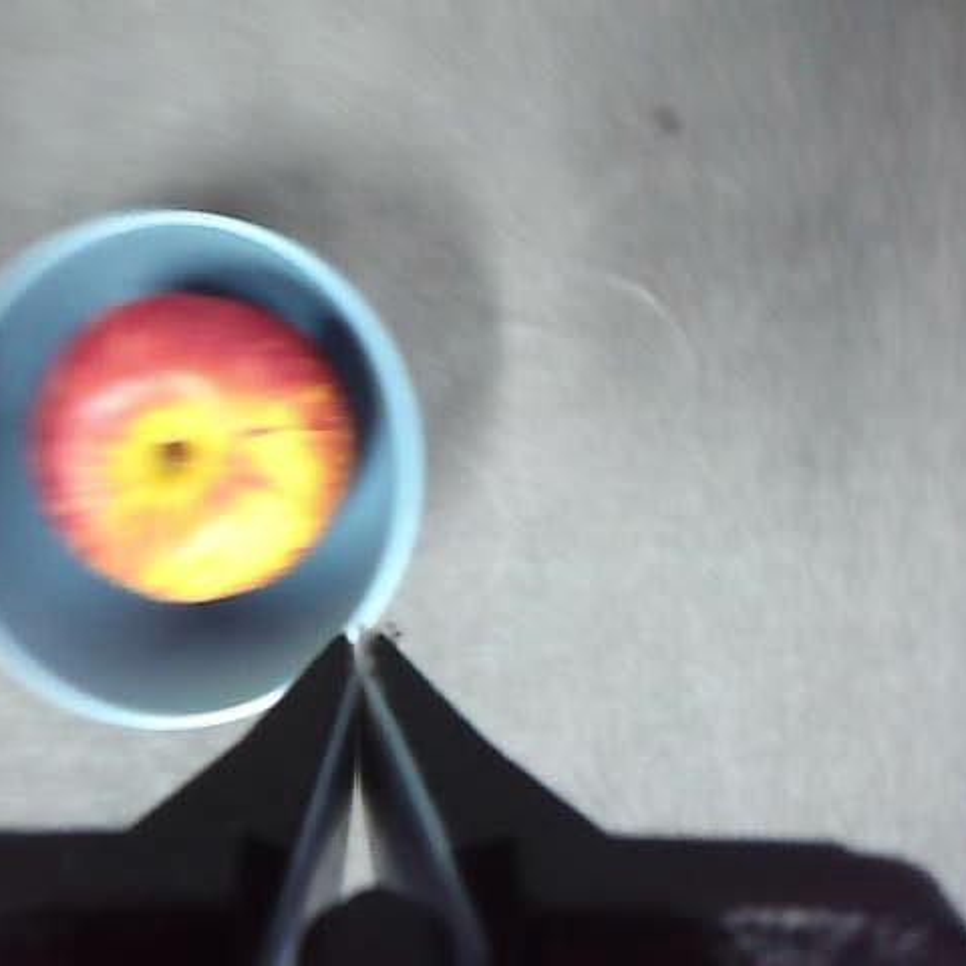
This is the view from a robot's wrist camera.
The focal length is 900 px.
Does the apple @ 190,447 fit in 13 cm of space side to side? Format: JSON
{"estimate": true}
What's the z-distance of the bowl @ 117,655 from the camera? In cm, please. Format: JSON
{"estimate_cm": 23.6}
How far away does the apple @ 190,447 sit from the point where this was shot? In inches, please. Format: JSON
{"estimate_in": 8.2}
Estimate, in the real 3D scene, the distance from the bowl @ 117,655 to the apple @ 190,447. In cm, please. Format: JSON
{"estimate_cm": 6.5}
